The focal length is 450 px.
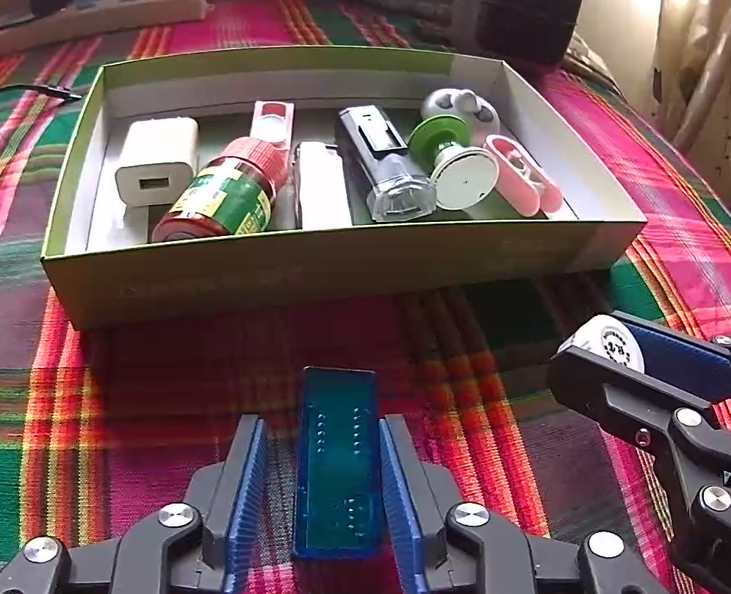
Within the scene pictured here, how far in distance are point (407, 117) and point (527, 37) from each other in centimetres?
19.3

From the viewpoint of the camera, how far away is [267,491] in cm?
11.6

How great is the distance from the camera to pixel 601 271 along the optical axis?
205mm

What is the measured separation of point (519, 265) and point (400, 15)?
37.9cm

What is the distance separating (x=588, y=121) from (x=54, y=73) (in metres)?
0.431

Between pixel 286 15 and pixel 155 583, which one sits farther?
pixel 286 15

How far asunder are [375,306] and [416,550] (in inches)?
3.98

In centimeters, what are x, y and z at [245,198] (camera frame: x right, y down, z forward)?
(-3.8, -3.2, 14.1)

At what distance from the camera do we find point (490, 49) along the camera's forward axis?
344 millimetres

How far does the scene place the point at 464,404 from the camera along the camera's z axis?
145mm

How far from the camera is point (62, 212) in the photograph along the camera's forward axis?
0.125m

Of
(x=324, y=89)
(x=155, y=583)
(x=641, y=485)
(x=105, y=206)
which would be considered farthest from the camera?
(x=324, y=89)

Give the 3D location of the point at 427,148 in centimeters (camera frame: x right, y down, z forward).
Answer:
(3.0, -6.8, 19.9)

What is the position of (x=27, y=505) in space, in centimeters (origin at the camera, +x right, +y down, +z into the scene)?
(-9.6, 6.0, 9.4)

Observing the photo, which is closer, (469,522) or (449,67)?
(469,522)

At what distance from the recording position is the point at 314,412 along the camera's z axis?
0.407 feet

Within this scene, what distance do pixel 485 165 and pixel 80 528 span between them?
0.660 ft

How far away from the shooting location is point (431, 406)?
0.143 metres

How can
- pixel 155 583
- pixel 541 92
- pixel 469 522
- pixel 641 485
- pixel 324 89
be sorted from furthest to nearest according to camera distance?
pixel 541 92 > pixel 324 89 > pixel 641 485 > pixel 469 522 > pixel 155 583

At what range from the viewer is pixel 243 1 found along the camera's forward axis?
1.269ft

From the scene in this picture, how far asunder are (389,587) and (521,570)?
0.057 m

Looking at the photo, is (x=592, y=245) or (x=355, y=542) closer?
(x=355, y=542)

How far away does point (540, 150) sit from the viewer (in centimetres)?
24.6
